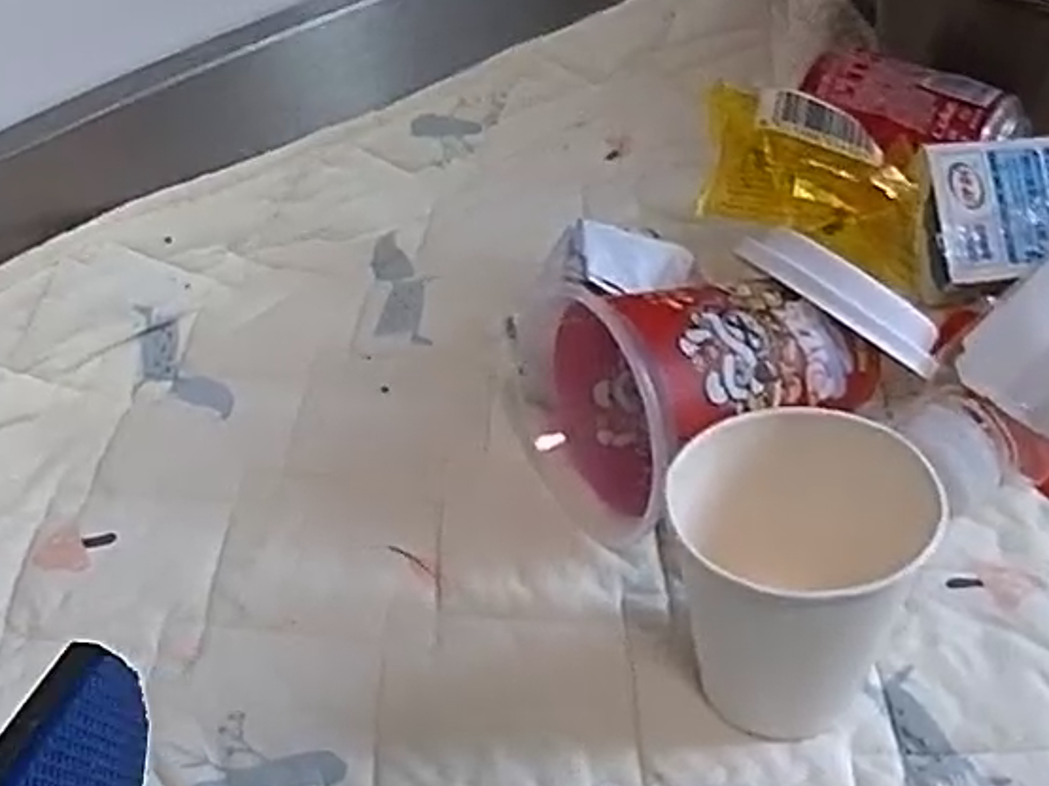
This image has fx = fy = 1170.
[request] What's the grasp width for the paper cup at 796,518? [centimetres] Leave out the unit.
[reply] 6.9
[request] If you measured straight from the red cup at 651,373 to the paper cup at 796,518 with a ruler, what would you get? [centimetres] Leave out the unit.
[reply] 6.6
